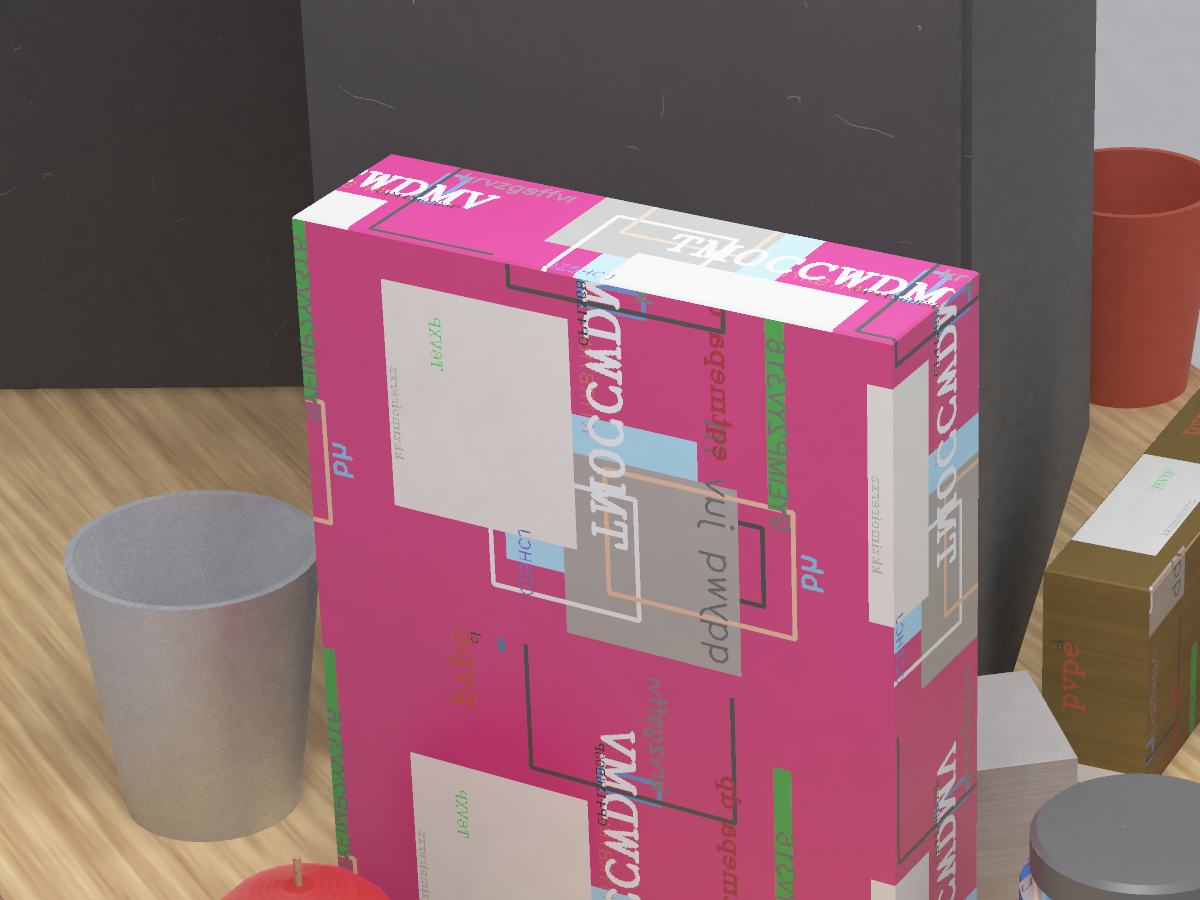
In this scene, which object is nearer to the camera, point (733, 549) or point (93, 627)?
point (733, 549)

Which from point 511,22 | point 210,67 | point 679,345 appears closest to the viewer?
point 679,345

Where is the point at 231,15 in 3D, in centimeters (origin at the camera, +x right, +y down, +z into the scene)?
(-15.0, -17.7, 177.9)

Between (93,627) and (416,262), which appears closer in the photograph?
(416,262)

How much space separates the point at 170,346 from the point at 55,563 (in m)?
0.158

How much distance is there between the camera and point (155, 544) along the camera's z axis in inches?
61.05

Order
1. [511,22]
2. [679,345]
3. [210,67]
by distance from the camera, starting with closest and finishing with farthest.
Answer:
[679,345], [511,22], [210,67]

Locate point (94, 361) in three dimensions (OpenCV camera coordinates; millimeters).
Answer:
(-215, -38, 1853)

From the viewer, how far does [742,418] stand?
1.287 metres

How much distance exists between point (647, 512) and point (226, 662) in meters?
0.225

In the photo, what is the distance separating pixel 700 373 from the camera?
1.288 meters

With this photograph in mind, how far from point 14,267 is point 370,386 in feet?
1.681

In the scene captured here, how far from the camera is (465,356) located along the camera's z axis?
1.332 m

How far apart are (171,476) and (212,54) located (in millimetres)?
174

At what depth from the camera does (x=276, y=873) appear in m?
1.385

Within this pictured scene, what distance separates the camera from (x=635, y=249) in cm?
131.3

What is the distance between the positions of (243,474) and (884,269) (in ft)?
1.794

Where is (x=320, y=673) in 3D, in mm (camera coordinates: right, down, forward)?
(-105, 84, 1633)

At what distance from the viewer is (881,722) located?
130.6 centimetres

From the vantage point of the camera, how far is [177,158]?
1809 millimetres

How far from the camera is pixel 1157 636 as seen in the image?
4.961 ft

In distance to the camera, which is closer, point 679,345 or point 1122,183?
point 679,345

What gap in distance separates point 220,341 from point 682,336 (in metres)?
0.590
